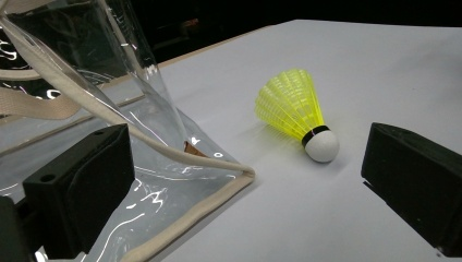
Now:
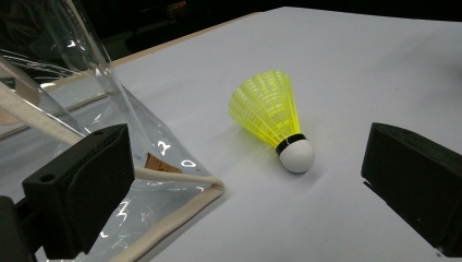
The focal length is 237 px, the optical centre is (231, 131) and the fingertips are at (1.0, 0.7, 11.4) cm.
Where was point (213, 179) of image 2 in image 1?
[244, 167]
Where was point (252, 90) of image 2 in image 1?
[277, 86]
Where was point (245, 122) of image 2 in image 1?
[271, 117]
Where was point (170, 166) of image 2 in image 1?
[204, 155]
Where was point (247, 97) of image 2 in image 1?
[273, 93]
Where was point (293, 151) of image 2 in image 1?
[319, 141]
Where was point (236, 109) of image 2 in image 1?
[263, 105]
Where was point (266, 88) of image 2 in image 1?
[291, 85]
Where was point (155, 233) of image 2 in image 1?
[191, 215]
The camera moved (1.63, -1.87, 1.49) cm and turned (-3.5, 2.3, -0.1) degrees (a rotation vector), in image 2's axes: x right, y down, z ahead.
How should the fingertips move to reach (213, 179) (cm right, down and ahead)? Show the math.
In image 1: (244, 167)
Lens distortion: small
Corrected for the turn = (244, 167) rotated by (3.5, -2.3, 0.1) degrees = (234, 152)
Parallax in y = 152 - 179 = -27 px
Pixels from centre = 152 - 131 = 21 px
Depth = (focal length * move down - pixels from centre * move ahead) / parallax = (237 * (-1.87) - 21 * 1.49) / (-27) = (-443.19 - 31.29) / (-27) = -474.48 / (-27) = 17.6 cm
Right of the camera = (x - centre x) * depth / focal length = (213 - 231) * 17.6 / 237 = -1.3 cm
Down from the camera = (y - centre y) * depth / focal length = (179 - 131) * 17.6 / 237 = 3.6 cm
From the fingertips = (right, down, depth) - fingertips = (-1.3, 3.6, 17.6) - (1.0, 0.7, 11.4) = (-2.3, 2.9, 6.2) cm
Between the fingers? no
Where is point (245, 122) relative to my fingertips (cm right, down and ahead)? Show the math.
In image 1: (271, 117)
Lens distortion: small
Corrected for the turn = (271, 117) rotated by (3.5, -2.3, 0.1) degrees = (262, 103)
Parallax in y = 103 - 122 = -19 px
Pixels from centre = 103 - 131 = -28 px
Depth = (focal length * move down - pixels from centre * move ahead) / parallax = (237 * (-1.87) - (-28) * 1.49) / (-19) = (-443.19 - (-41.72)) / (-19) = -401.47 / (-19) = 21.1 cm
Right of the camera = (x - centre x) * depth / focal length = (245 - 231) * 21.1 / 237 = 1.2 cm
Down from the camera = (y - centre y) * depth / focal length = (122 - 131) * 21.1 / 237 = -0.8 cm
From the fingertips = (right, down, depth) - fingertips = (1.2, -0.8, 21.1) - (1.0, 0.7, 11.4) = (0.2, -1.5, 9.7) cm
Between the fingers? no
